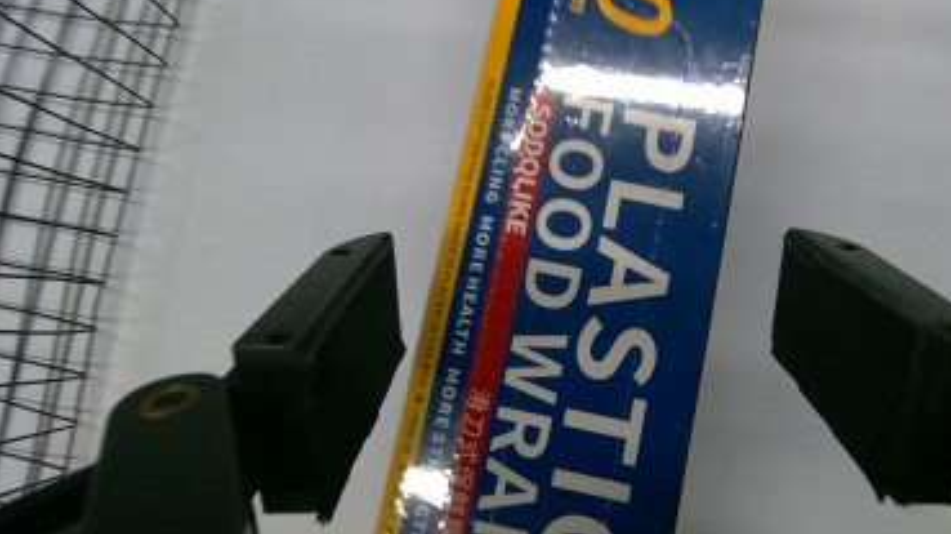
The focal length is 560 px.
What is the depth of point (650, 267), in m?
0.101
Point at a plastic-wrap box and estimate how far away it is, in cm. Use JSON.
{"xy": [547, 424], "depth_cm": 9.8}
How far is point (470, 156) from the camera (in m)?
0.106
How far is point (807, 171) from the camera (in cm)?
15.7
